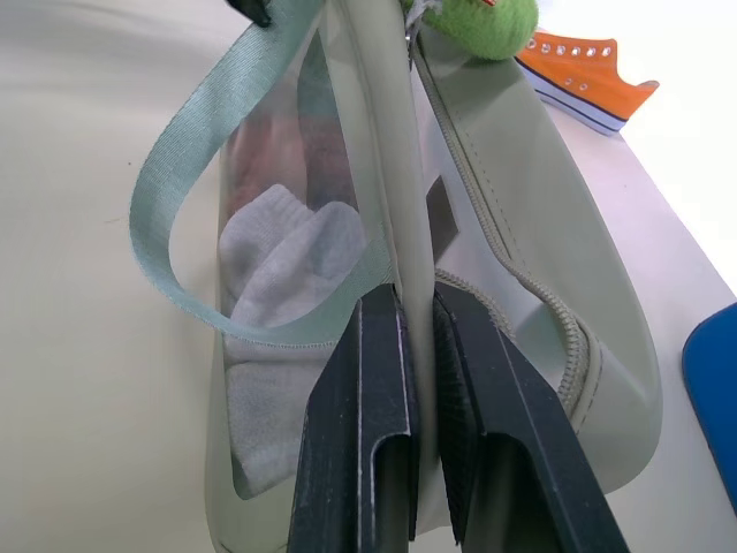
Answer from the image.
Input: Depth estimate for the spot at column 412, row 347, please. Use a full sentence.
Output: By my estimate, the spot at column 412, row 347 is 7.8 cm from the camera.
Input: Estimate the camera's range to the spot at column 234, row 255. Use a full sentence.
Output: The camera sees the spot at column 234, row 255 at a depth of 21.9 cm.
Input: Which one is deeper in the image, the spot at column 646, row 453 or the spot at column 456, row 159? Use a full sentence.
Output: Seen from the camera, of the spot at column 456, row 159 and the spot at column 646, row 453 the further one is the spot at column 456, row 159.
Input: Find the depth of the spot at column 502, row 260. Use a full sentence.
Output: The depth of the spot at column 502, row 260 is 11.4 cm.
